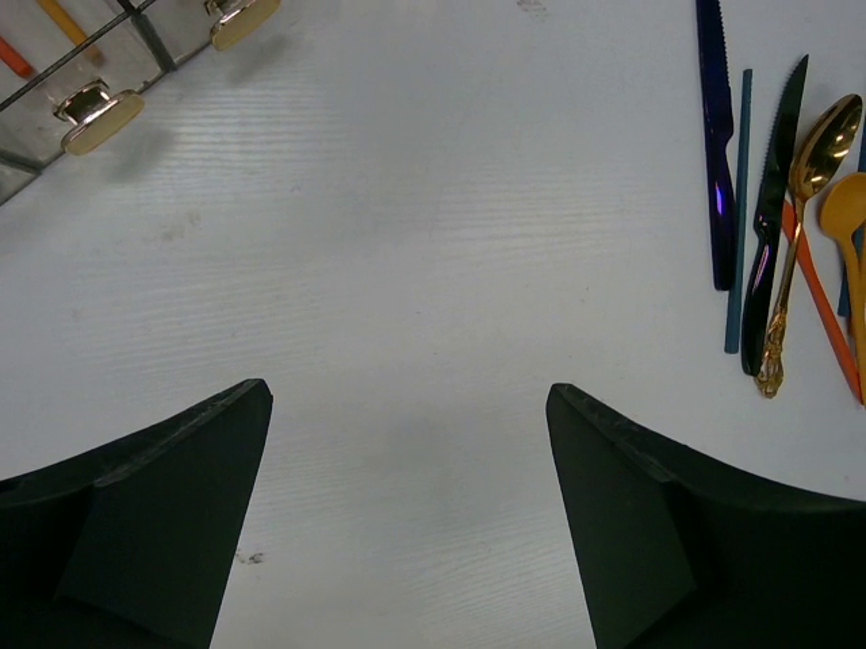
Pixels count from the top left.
Q1. Tell me which way, left or right, the TCP should go for the dark blue knife @ (x=715, y=135). Answer in a sentence.
A1. That's right.

Q2. How far must the arm move sideways so the gripper is aligned with the gold spoon @ (x=807, y=189)? Tell me briefly.
A2. 25.7cm right.

Q3. Project the fingertip-to-black knife @ (x=771, y=217) vector onto the approach axis: how long is it? Tell me briefly.
A3. Roughly 20.4cm ahead of the tips.

Q4. Would the dark blue knife @ (x=715, y=135) remain out ahead of the end effector after it moves 40cm forward? Yes or no?
A4. no

Q5. gripper pushed 53cm where it points... still short of the gold spoon @ (x=807, y=189)? Yes or no?
A5. no

Q6. What side-to-side motion aligns the claw with the black knife @ (x=771, y=217)? Tell me briefly.
A6. Something like 23.6cm right.

